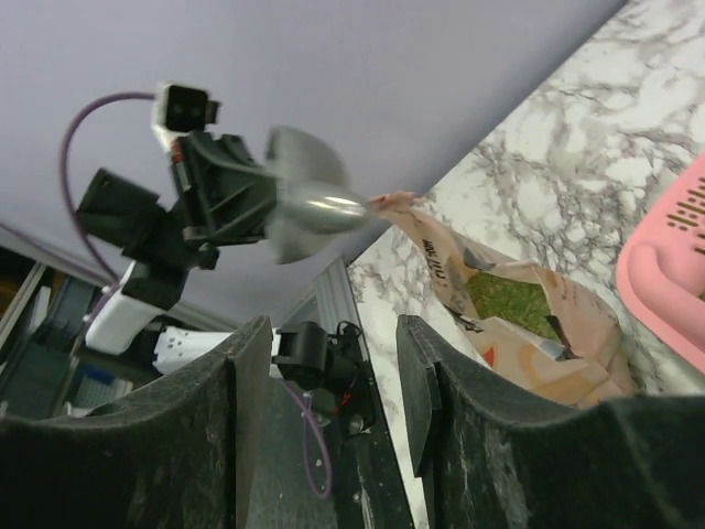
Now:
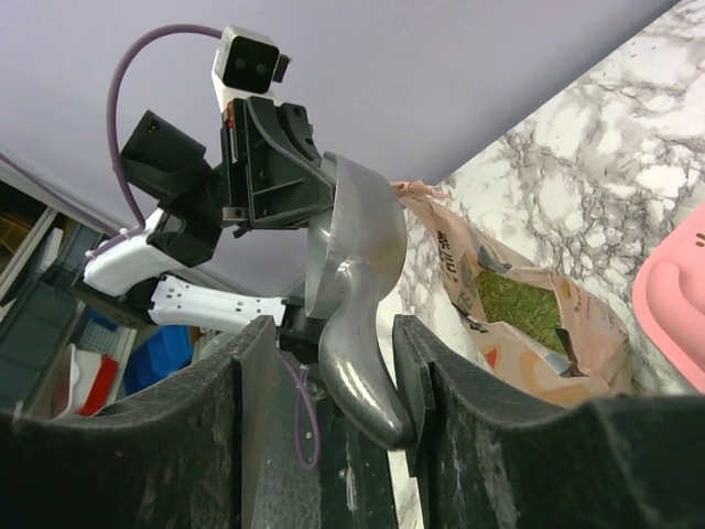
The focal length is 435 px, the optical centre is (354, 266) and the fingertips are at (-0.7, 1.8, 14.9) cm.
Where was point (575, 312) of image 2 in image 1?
[563, 300]
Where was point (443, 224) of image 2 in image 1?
[426, 230]
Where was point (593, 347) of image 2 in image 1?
[584, 332]
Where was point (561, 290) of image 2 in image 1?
[546, 280]
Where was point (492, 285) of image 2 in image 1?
[483, 289]
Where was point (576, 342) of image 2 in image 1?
[567, 327]
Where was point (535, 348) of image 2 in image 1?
[529, 338]
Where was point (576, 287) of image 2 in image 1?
[561, 277]
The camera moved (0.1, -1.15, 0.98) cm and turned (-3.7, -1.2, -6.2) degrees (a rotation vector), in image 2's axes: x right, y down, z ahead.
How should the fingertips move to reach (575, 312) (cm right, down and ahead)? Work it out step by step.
In image 1: (563, 300)
Lens distortion: small
Corrected for the turn = (563, 300) rotated by (3.7, 1.2, 6.2) degrees = (570, 295)
Parallax in y = 295 - 312 = -17 px
Pixels from centre = 295 - 266 = 29 px
Depth = (focal length × move down - pixels from centre × move ahead) / parallax = (435 × (-1.15) - 29 × 0.98) / (-17) = (-500.25 - 28.42) / (-17) = -528.67 / (-17) = 31.1 cm
Right of the camera = (x - centre x) × depth / focal length = (575 - 354) × 31.1 / 435 = 15.8 cm
Down from the camera = (y - centre y) × depth / focal length = (312 - 266) × 31.1 / 435 = 3.3 cm
Offset = (right, down, depth) - fingertips = (15.8, 3.3, 31.1) - (-0.7, 1.8, 14.9) = (16.5, 1.5, 16.2) cm
Would closing now pinch that exact spot? no
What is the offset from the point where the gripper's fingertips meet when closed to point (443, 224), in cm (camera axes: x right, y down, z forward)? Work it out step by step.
In image 1: (426, 230)
Lens distortion: small
Corrected for the turn = (426, 230) rotated by (3.7, 1.2, 6.2) degrees = (441, 210)
Parallax in y = 210 - 224 = -14 px
Pixels from centre = 210 - 266 = -56 px
Depth = (focal length × move down - pixels from centre × move ahead) / parallax = (435 × (-1.15) - (-56) × 0.98) / (-14) = (-500.25 - (-54.88)) / (-14) = -445.37 / (-14) = 31.8 cm
Right of the camera = (x - centre x) × depth / focal length = (443 - 354) × 31.8 / 435 = 6.5 cm
Down from the camera = (y - centre y) × depth / focal length = (224 - 266) × 31.8 / 435 = -3.1 cm
Offset = (right, down, depth) - fingertips = (6.5, -3.1, 31.8) - (-0.7, 1.8, 14.9) = (7.2, -4.9, 16.9) cm
Would closing now pinch that exact spot? no
